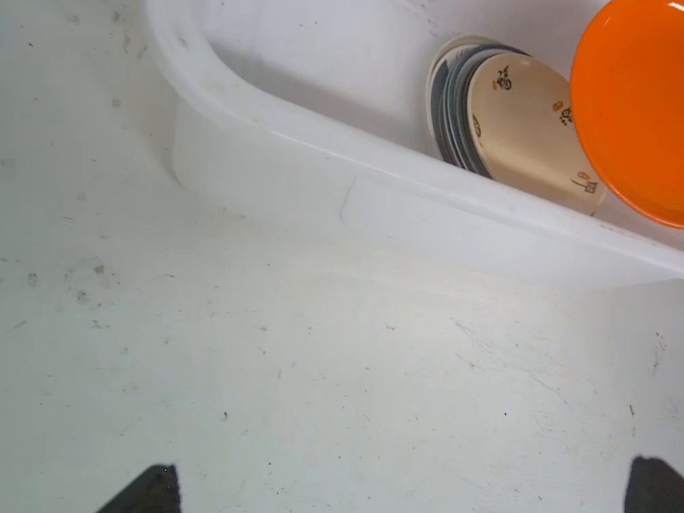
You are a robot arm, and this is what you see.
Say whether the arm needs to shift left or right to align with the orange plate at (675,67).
Right for the orange plate at (675,67).
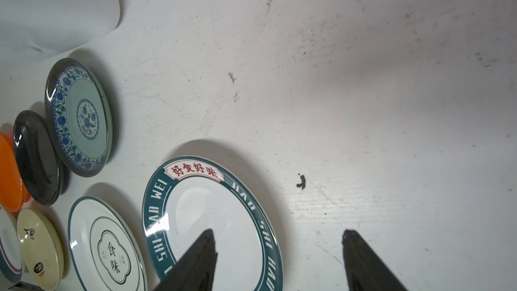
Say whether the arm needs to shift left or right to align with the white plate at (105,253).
Left for the white plate at (105,253).
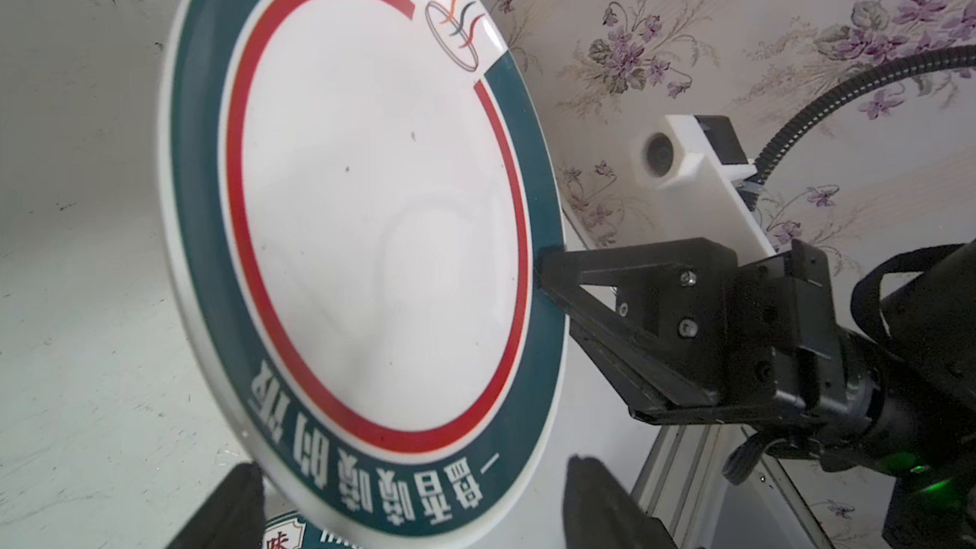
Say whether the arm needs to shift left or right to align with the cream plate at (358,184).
Left for the cream plate at (358,184).
